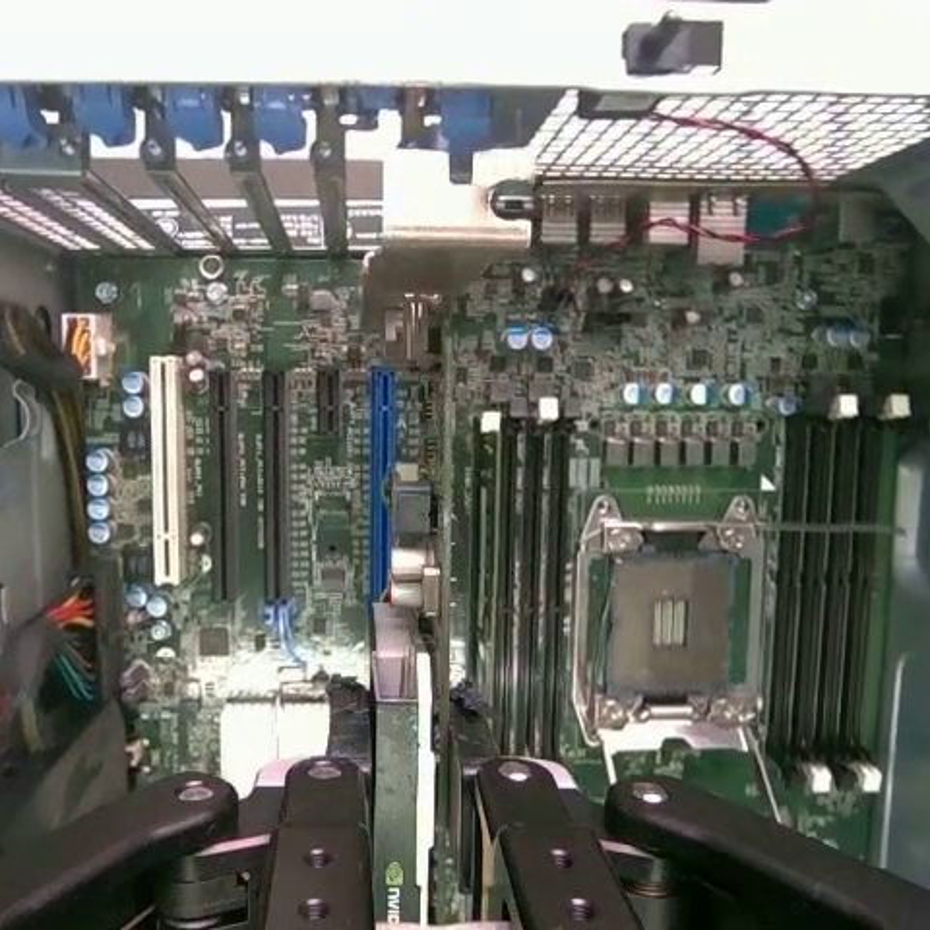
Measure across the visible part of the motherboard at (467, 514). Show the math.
Real size ≈ 31.8 cm
Opposite edges: (88, 493), (890, 539)
Size in pixels = √((890 - 88)² + (539 - 493)²) = 803 px
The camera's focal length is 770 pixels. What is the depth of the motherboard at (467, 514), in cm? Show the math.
Depth = focal length · real size / size in pixels = 770 · 31.8 / 803 = 30.5 cm
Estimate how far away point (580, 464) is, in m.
0.300
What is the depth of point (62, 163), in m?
0.180
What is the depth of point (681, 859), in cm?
9.2
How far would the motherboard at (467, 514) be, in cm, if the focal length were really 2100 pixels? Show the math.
Depth = focal length · real size / size in pixels = 2100 · 31.8 / 803 = 83.2 cm
